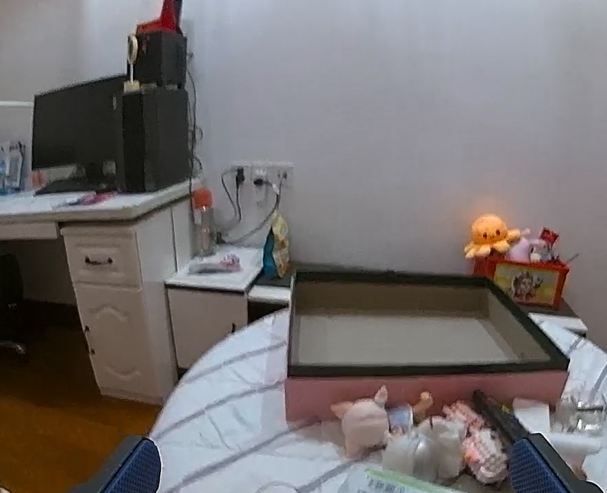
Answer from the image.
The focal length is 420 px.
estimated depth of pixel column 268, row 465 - 30 cm
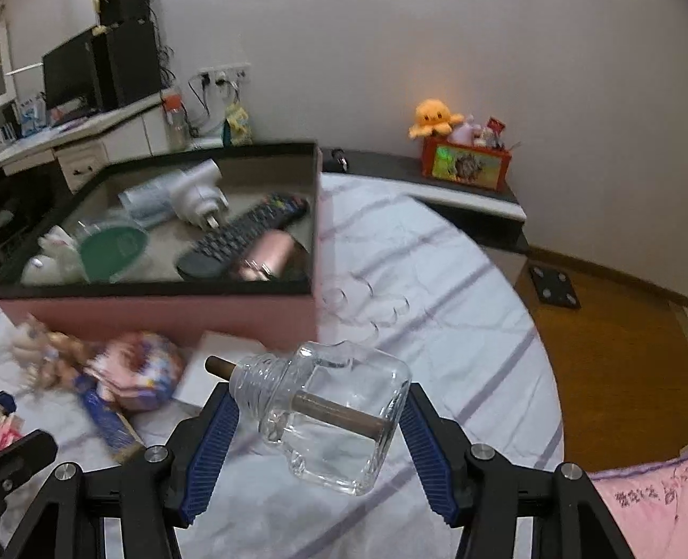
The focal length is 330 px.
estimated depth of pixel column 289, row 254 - 21 cm
